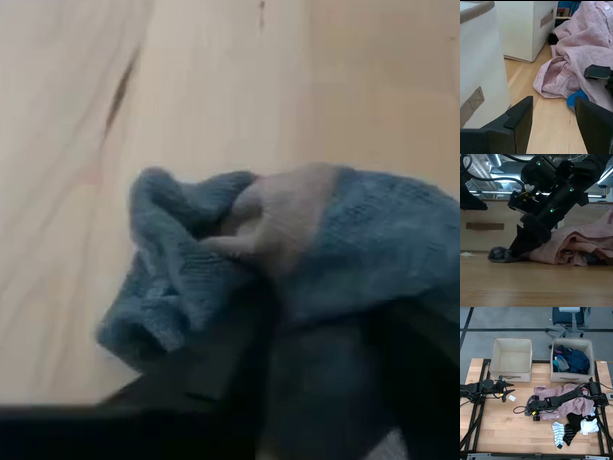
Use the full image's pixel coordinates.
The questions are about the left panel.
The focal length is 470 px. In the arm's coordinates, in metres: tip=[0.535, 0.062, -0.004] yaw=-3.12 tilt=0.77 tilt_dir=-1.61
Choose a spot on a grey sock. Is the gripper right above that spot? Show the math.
Grey sock: at (293, 258)
Going straight down, the gripper lands at: (322, 315)
Gap right in the picture ~ -0.008 m
Gap up in the picture ~ 0.008 m
Picture right, in the arm's axes = (cos(yaw), sin(yaw)) = (cos(-3.12), sin(-3.12)) = (-1.000, -0.022)
Picture up, in the arm's axes = (-sin(yaw), cos(yaw)) = (0.022, -1.000)
Move = gap right * picture right + gap up * picture up = -0.008 * (-1.000, -0.022) + 0.008 * (0.022, -1.000) = (0.008, -0.008) m
Target = tip + move = (0.535, 0.062) + (0.008, -0.008) = (0.543, 0.054) m
Length of the move = sqrt(0.008**2 + (-0.008)**2) = 0.011 m
Lined up (within 0.02 m)? 0.011 < 0.02, so yes
